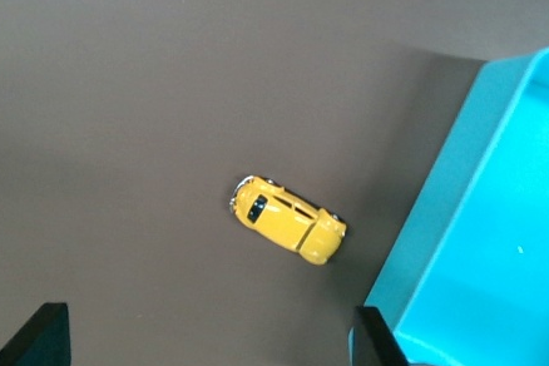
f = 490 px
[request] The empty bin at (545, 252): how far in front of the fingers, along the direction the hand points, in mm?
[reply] 272 mm.
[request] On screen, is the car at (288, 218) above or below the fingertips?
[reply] Above.
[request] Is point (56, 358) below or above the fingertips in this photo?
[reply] Below.
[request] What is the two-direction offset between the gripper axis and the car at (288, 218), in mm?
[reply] 49 mm right / 38 mm down.
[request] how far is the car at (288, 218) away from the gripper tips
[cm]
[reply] 26.3 cm.
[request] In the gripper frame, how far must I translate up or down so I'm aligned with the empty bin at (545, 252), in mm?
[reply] 76 mm down.
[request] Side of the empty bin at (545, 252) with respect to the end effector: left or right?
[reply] Right.
